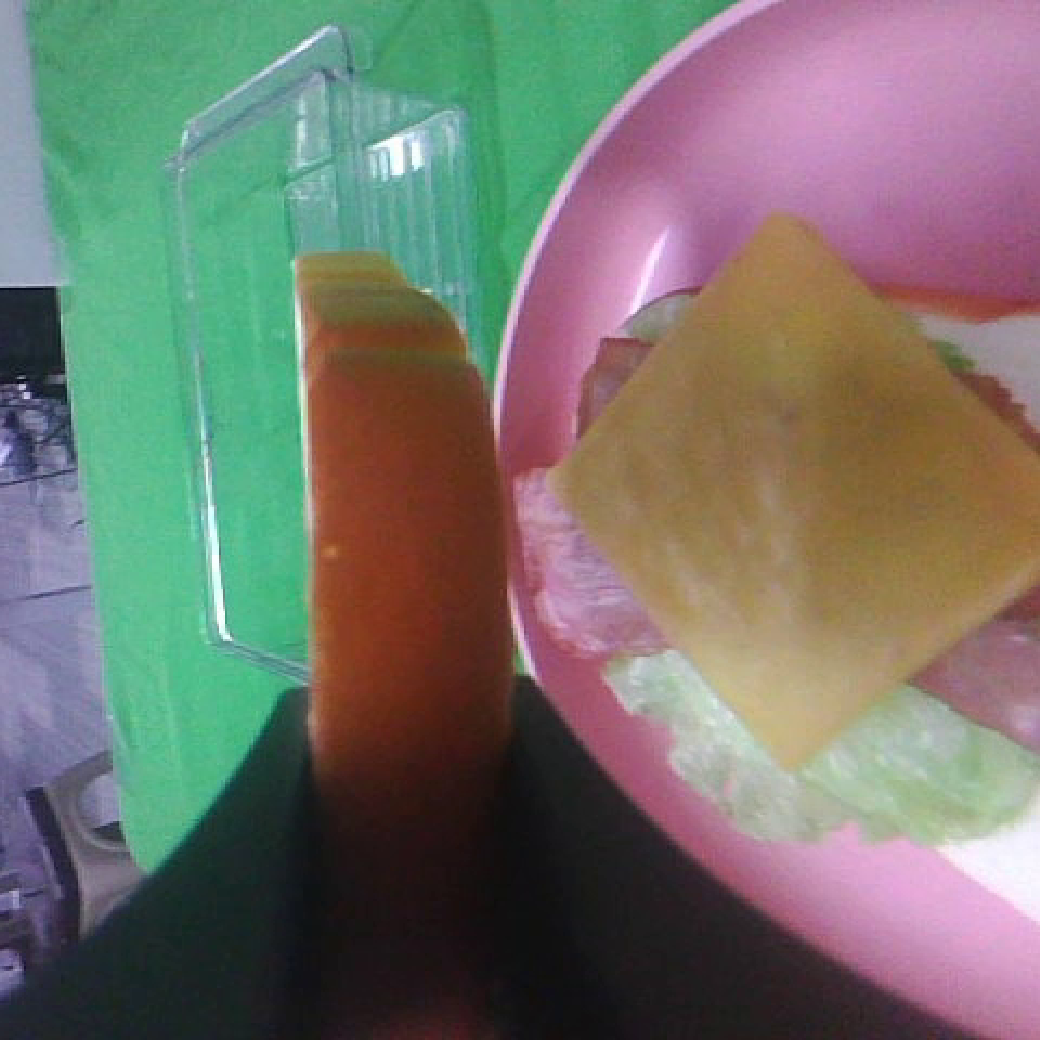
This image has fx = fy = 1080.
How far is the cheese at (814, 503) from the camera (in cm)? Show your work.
Physical size ≈ 7.8 cm
Endpoints: (667, 337), (943, 648)
Size in pixels = √((943 - 667)² + (648 - 337)²) = 416 px
Depth = focal length · physical size / size in pixels = 1080 · 7.8 / 416 = 20.2 cm
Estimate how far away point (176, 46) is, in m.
0.49
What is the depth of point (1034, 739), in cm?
17.2
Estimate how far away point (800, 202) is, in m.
0.23
